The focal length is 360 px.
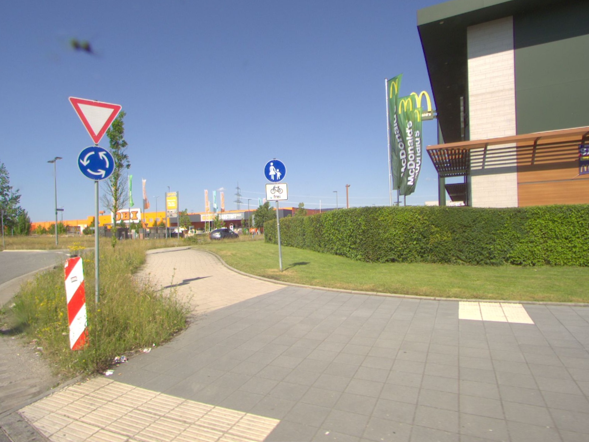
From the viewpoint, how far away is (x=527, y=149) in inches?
567

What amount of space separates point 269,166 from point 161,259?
25.9 ft

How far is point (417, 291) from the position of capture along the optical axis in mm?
6841

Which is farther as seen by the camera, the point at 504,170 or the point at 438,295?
the point at 504,170

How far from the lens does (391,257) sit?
434 inches

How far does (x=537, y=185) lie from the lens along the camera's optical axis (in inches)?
562

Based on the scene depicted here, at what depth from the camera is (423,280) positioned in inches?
314

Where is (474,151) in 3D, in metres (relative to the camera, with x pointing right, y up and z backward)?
(7.28, 2.70, -15.15)

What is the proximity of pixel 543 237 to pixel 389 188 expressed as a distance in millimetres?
14606

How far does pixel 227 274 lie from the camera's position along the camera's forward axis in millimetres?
9864

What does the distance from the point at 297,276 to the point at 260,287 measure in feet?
4.39

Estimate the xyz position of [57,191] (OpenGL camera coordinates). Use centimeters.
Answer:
(-1927, 232, -2872)

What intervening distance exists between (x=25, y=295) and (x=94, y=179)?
93.1 inches

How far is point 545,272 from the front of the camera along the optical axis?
28.0 ft

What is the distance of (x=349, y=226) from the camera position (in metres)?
12.5

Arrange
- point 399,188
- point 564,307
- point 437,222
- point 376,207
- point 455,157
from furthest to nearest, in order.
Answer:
point 399,188 → point 455,157 → point 376,207 → point 437,222 → point 564,307

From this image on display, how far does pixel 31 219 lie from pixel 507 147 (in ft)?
222

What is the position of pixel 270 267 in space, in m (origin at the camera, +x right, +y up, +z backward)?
(-0.71, -1.31, -10.53)

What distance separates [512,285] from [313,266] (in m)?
5.26

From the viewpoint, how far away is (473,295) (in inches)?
253

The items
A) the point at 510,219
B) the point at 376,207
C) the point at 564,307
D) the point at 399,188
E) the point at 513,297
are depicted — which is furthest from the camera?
the point at 399,188

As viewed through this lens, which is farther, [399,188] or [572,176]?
[399,188]
